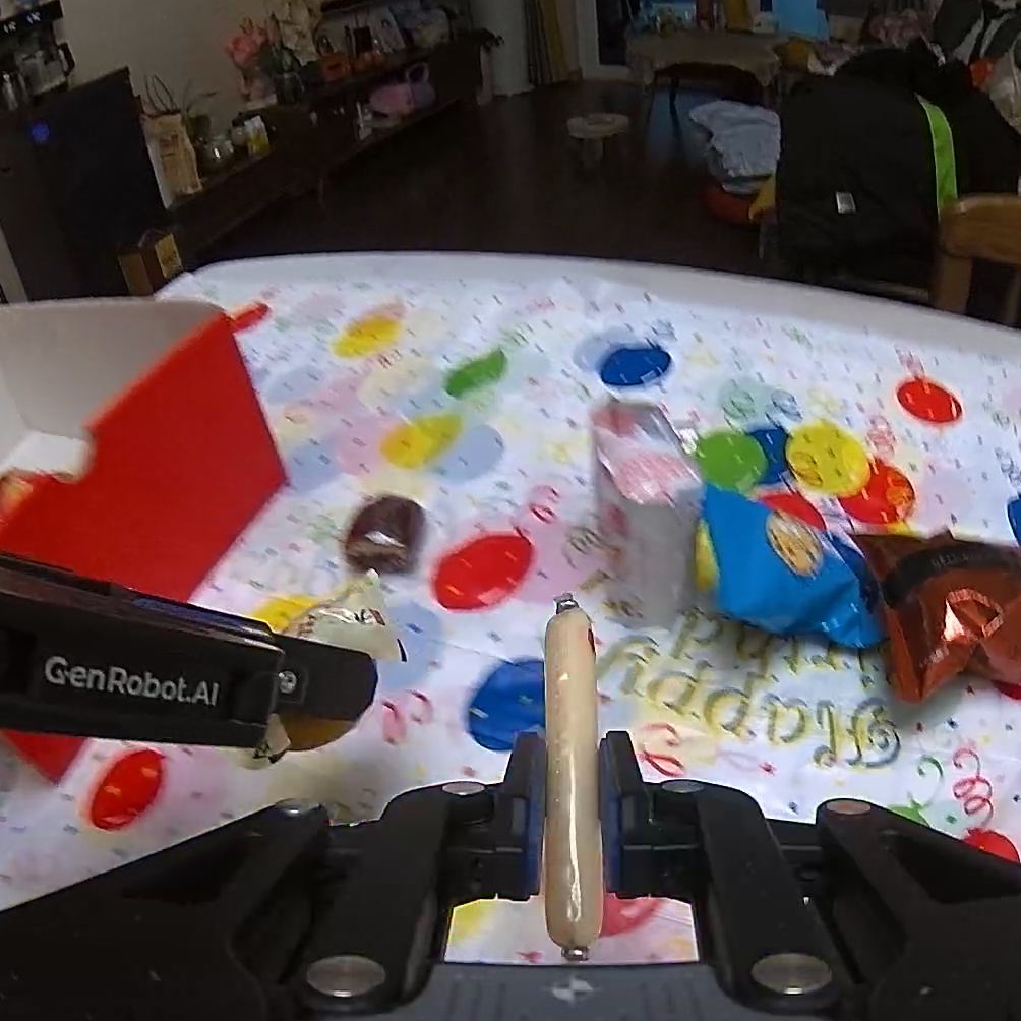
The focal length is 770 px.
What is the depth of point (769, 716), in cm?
27.3
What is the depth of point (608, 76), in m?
4.033
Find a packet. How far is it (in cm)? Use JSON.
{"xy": [789, 577], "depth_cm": 26.6}
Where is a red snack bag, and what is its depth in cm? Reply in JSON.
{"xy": [981, 609], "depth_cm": 25.0}
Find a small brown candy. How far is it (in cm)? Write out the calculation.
Position in the image: (387, 531)
Opposite edges: (379, 571), (390, 496)
Size in the image = √((390 - 379)² + (571 - 496)²) = 76 px
True size ≈ 3.4 cm
Depth = focal length · true size / size in the image = 770 · 3.4 / 76 = 34.4 cm
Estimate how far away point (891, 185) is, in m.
1.454
